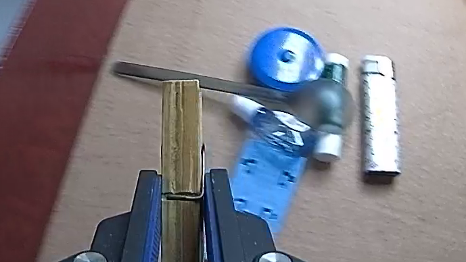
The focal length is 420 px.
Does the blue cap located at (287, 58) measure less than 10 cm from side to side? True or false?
true
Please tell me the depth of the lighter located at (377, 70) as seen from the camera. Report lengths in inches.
10.2
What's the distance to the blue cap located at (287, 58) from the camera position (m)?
0.267
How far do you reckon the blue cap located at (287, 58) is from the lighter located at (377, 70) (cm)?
6.3
